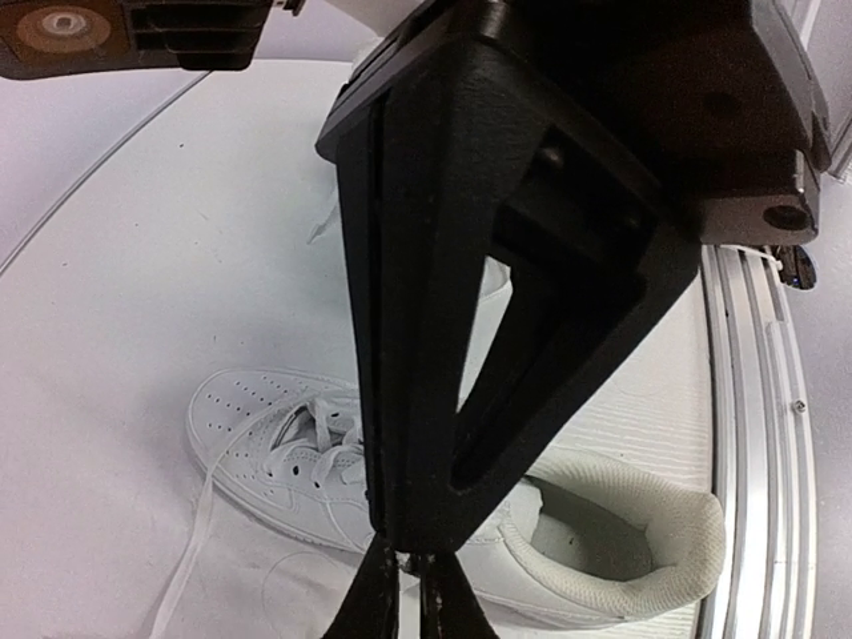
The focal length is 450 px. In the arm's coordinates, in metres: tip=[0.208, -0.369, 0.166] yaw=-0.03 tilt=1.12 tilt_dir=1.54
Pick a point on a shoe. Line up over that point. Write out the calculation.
Shoe: at (595, 542)
Spot straight below the gripper: (415, 540)
Gap right in the image ≈ 0.095 m
Gap up in the image ≈ 0.014 m
Image right, in the arm's axes = (cos(yaw), sin(yaw)) = (cos(-0.03), sin(-0.03)) = (1.000, -0.030)
Image up, in the arm's axes = (-sin(yaw), cos(yaw)) = (0.030, 1.000)
Move = gap right · image right + gap up · image up = 0.095 · (1.000, -0.030) + 0.014 · (0.030, 1.000) = (0.095, 0.011) m
Goal = tip + move = (0.208, -0.369) + (0.095, 0.011) = (0.303, -0.358) m
Distance to move = √(0.095² + 0.011²) = 0.096 m
Lined up to begin with (within 0.02 m)? 0.096 ≥ 0.02, so no
